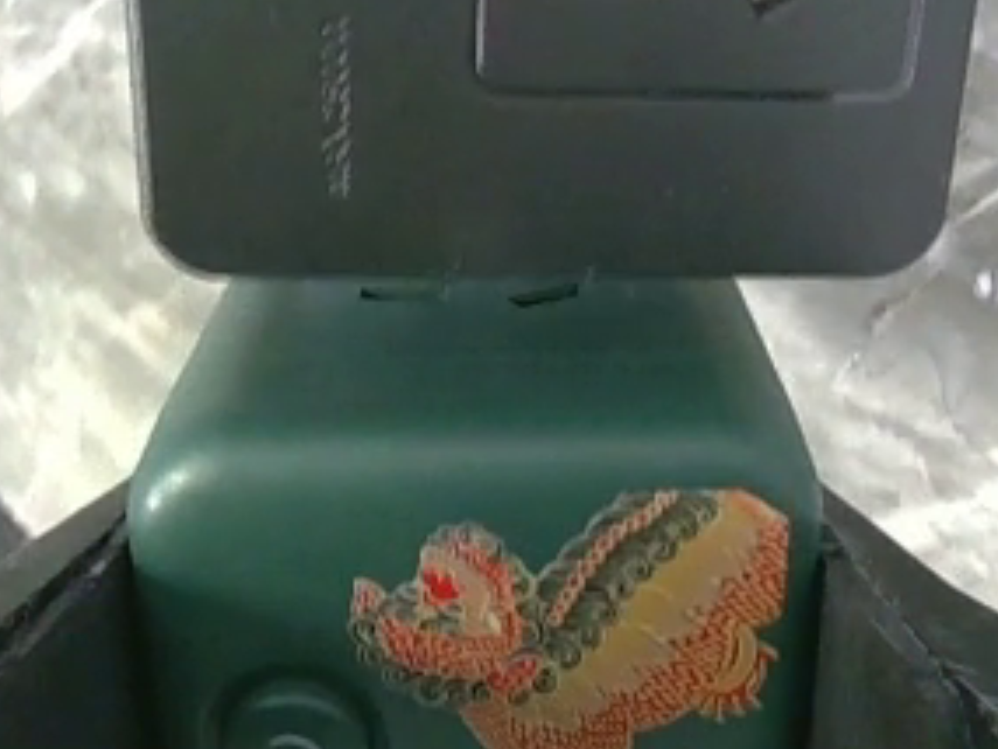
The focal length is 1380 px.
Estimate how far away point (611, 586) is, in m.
0.108
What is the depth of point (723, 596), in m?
0.108
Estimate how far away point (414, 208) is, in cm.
10.0
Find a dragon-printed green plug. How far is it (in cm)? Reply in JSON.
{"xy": [474, 537], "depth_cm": 10.7}
